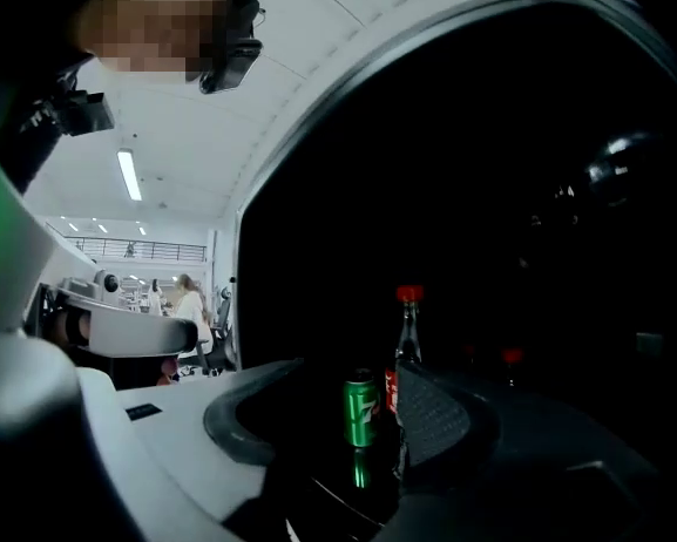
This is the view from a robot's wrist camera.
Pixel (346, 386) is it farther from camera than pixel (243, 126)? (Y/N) N.
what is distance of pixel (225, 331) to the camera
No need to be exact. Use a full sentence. By my estimate, pixel (225, 331) is 2.1 m from the camera.
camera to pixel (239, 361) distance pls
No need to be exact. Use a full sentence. The z-distance from the camera to pixel (239, 361) is 0.2 m.
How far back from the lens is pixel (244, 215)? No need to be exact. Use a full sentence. From where the picture was taken, pixel (244, 215) is about 0.2 m away.
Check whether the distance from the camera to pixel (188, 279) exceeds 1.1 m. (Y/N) Y.
